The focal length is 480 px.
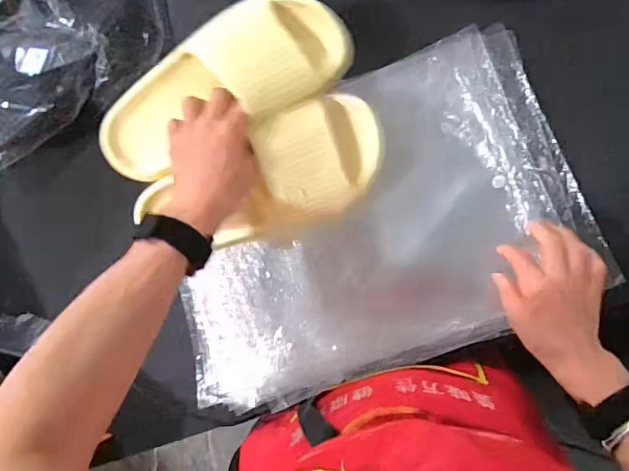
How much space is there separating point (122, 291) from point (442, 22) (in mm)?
485

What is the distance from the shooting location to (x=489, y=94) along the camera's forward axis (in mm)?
496

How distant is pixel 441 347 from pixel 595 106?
519mm

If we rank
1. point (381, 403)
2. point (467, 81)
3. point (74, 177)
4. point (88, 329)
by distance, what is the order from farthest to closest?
point (74, 177)
point (467, 81)
point (381, 403)
point (88, 329)

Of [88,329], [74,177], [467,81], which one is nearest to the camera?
[88,329]

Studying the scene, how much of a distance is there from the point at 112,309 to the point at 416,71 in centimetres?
38.7

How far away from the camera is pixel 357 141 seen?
45.8cm

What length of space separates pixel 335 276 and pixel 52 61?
1.244 ft

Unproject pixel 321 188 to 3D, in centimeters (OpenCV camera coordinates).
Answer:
(0.7, -4.4, 44.5)

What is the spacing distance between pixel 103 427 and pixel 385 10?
0.53 m

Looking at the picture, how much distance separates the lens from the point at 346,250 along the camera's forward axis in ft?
1.75

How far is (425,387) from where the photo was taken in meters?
0.42

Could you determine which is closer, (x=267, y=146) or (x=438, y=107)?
(x=267, y=146)

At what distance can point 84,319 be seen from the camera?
1.043ft

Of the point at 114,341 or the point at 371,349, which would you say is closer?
the point at 114,341

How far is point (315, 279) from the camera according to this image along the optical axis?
0.53 meters

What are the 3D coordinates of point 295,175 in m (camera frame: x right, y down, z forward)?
(-0.017, -0.055, 0.432)

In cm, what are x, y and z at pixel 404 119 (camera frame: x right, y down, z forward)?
(10.0, -12.8, 52.3)

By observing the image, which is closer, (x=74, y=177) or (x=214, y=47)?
(x=214, y=47)

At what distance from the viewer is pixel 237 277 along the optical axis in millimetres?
539

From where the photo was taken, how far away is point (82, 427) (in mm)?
297

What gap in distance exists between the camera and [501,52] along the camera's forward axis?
491mm

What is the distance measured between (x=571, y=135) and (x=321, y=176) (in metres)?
0.55
